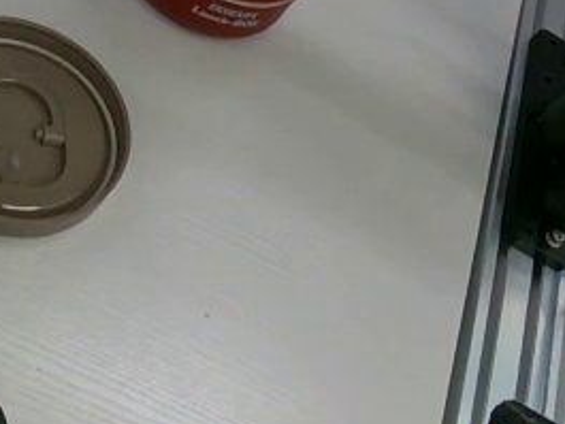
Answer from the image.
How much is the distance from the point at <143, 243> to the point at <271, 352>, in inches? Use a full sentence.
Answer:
Measured in 3D, the distance from the point at <143, 243> to the point at <271, 352> is 4 inches.
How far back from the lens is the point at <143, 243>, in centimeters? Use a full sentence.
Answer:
The camera is separated from the point at <143, 243> by 44 centimeters.
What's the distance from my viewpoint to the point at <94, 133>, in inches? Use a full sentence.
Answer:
The point at <94, 133> appears at a camera distance of 17 inches.
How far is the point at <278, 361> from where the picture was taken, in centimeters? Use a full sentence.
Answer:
Looking through the camera, the point at <278, 361> is about 44 centimeters away.
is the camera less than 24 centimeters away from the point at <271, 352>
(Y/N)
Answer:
N.
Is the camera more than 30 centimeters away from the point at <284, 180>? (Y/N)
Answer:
Y.
